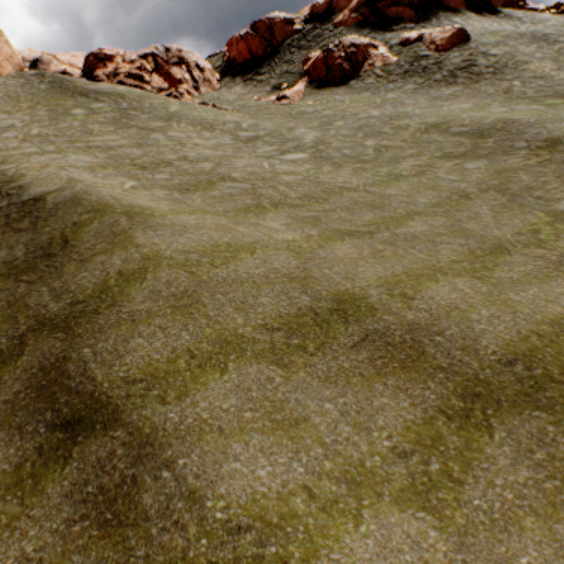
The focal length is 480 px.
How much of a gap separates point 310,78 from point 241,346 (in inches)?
1379

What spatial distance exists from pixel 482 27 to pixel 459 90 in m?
16.0

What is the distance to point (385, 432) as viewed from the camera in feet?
27.4

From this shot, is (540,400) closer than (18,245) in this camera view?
Yes

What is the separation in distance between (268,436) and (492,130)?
20872 mm

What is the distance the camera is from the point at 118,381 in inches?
331

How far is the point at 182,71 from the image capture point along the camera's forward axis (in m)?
42.4

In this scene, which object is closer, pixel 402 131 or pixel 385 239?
pixel 385 239

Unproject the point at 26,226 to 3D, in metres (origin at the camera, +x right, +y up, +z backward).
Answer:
(-7.81, 1.71, -14.00)

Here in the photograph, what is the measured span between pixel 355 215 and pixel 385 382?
8.05m

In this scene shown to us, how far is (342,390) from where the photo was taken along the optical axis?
8.97 meters

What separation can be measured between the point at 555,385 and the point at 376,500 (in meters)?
4.14

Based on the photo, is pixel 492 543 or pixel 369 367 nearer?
pixel 492 543

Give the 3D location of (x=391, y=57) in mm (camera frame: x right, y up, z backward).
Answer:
(8230, 17172, -36959)

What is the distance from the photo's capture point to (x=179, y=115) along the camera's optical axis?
28778 millimetres

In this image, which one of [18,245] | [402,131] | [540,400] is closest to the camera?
[540,400]

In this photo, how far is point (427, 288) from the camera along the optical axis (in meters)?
11.8

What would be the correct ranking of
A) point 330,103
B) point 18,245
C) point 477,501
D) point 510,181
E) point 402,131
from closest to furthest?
point 477,501 < point 18,245 < point 510,181 < point 402,131 < point 330,103

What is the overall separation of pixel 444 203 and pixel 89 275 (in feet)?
40.1

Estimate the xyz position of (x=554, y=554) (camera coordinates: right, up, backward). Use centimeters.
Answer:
(355, -357, -680)

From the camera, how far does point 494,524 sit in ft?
23.4

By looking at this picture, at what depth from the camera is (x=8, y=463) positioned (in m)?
7.75

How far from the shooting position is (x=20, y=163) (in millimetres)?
19161
